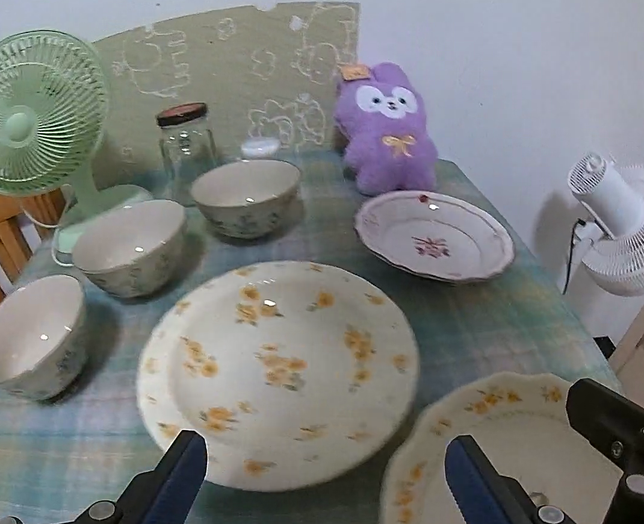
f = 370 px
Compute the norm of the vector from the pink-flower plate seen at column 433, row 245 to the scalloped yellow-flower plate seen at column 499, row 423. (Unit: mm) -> 229 millimetres
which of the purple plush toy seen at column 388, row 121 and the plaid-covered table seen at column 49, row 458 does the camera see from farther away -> the purple plush toy
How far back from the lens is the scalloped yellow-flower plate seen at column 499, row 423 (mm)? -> 214 millimetres
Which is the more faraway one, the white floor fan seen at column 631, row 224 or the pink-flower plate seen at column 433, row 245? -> the white floor fan
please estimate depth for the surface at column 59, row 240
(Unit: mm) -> 452 millimetres
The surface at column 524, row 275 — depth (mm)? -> 375 millimetres
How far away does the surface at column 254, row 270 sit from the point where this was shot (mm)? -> 330 millimetres
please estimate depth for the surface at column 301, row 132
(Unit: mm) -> 603 millimetres
